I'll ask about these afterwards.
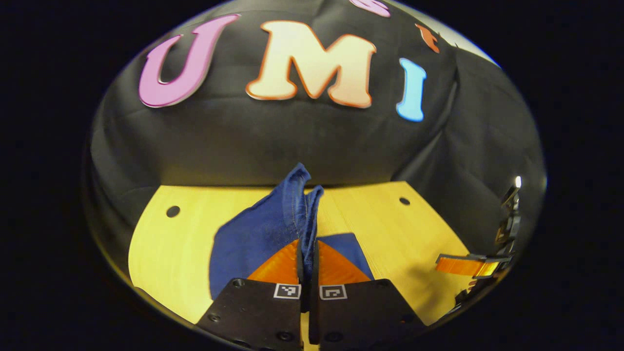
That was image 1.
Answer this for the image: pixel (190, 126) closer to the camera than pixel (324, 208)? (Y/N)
Y

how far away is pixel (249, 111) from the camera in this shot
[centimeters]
Looking through the camera, pixel (249, 111) is about 30.8 cm away.

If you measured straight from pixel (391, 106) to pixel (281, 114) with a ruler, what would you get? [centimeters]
The distance from pixel (391, 106) to pixel (281, 114) is 30.8 cm.

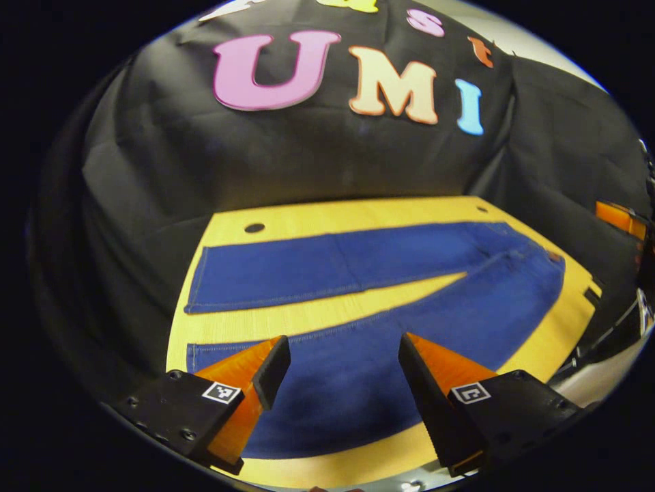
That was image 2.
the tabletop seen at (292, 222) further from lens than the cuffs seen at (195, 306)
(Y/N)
Y

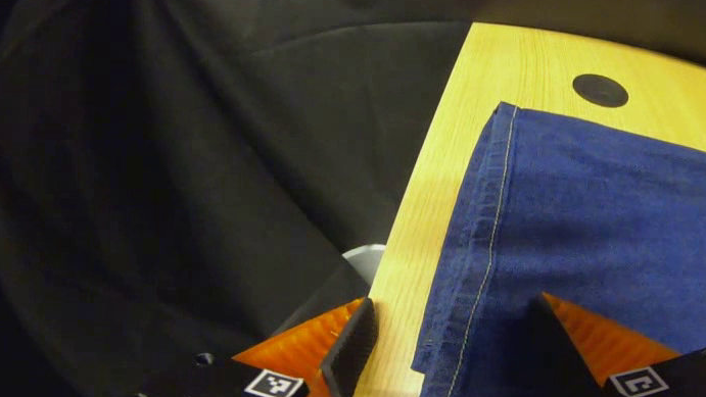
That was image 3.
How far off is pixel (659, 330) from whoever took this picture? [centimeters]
The distance from the camera to pixel (659, 330) is 9.2 cm.

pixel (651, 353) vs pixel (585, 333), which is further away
As for pixel (651, 353) and pixel (585, 333), the farther away is pixel (585, 333).

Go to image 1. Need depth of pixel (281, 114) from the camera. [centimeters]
The camera depth at pixel (281, 114) is 33.4 cm.

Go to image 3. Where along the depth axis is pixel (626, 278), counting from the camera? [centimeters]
Measured from the camera, pixel (626, 278) is 11.3 cm away.

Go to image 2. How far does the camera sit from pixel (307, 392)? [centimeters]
Along the camera's viewing axis, pixel (307, 392) is 18.3 cm out.

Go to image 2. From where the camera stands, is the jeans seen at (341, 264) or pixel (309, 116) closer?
Of the jeans seen at (341, 264) and pixel (309, 116), the one in front from the camera's view is the jeans seen at (341, 264).

